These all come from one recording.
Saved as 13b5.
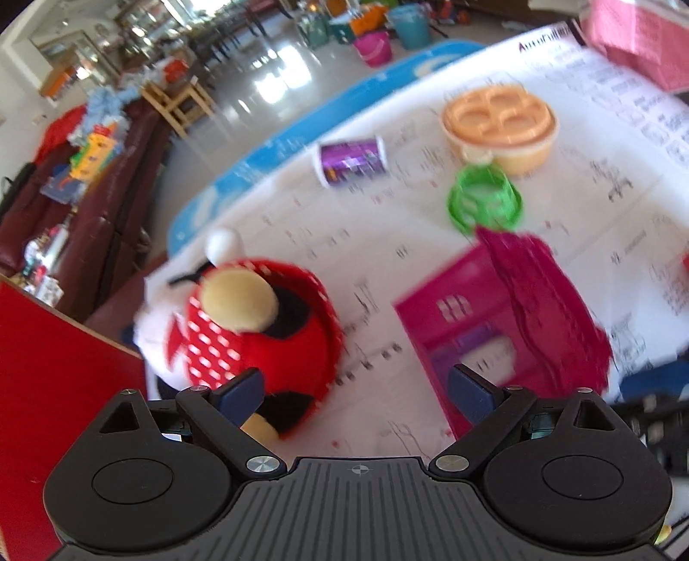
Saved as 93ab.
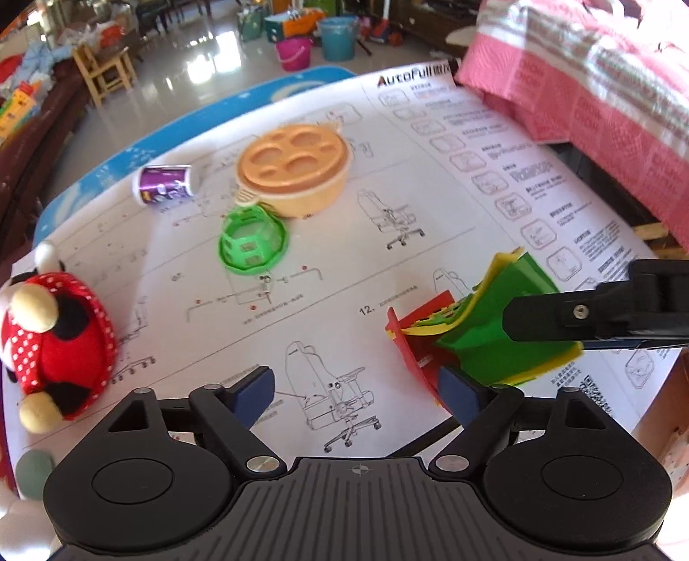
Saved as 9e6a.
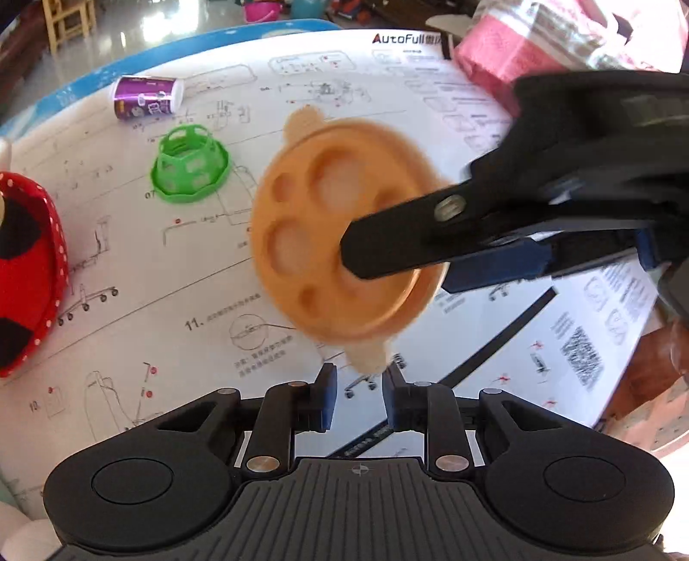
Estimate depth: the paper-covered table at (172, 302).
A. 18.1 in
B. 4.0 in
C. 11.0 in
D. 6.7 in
D
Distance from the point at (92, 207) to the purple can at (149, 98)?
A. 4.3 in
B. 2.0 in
A
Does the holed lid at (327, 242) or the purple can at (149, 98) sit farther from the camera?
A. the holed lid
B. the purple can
B
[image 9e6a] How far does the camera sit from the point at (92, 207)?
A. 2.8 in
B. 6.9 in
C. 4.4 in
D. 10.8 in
B
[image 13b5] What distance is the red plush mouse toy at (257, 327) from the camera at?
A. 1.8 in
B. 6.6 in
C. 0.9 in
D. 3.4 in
B
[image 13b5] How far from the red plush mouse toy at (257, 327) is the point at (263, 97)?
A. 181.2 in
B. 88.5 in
B
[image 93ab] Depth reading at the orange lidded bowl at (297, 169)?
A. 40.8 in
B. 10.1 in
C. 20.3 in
B
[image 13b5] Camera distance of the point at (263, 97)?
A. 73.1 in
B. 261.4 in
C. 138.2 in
A
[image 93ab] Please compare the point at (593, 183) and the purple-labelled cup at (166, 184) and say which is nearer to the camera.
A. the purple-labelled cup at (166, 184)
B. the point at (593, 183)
A
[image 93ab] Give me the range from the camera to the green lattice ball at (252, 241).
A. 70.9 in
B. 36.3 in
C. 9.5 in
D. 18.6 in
C
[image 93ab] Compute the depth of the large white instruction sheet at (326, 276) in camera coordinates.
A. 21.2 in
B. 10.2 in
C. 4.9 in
B
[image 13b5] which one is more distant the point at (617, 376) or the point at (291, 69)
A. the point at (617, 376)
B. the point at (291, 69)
B
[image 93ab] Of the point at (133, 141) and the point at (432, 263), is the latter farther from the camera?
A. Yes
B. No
B
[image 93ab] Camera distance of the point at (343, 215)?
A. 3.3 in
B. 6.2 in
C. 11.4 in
C
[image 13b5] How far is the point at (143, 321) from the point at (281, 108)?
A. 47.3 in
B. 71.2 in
B
